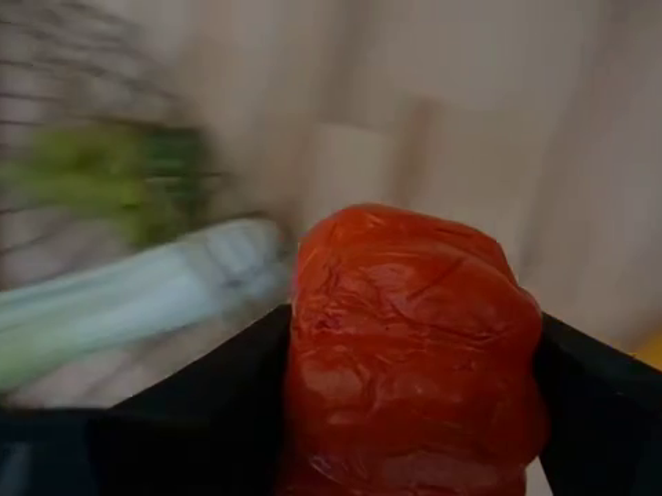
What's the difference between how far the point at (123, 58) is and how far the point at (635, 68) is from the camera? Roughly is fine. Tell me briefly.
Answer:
About 8 cm further away.
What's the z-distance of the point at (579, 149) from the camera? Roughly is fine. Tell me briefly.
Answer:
The depth is 24 cm.
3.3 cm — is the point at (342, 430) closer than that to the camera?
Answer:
no
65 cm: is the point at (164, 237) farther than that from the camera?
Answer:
no
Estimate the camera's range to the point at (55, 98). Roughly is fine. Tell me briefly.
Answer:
Somewhere near 32 cm.
